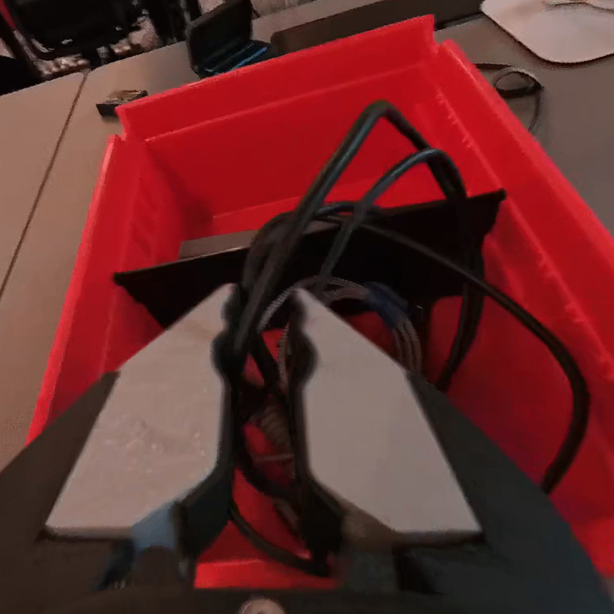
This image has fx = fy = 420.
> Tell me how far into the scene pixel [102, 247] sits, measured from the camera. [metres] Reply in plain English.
From where the picture was taken, pixel [102, 247] is about 0.216m away.
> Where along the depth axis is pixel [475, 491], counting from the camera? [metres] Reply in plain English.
The camera is separated from pixel [475, 491] by 0.071m.
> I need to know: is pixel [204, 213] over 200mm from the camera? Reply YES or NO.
YES
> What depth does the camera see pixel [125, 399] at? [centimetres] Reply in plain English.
From where the picture was taken, pixel [125, 399] is about 8.3cm away.
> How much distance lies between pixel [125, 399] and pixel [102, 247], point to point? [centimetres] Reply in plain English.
The estimated distance from pixel [102, 247] to pixel [125, 399] is 15.9cm.
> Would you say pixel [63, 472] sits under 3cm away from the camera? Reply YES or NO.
NO
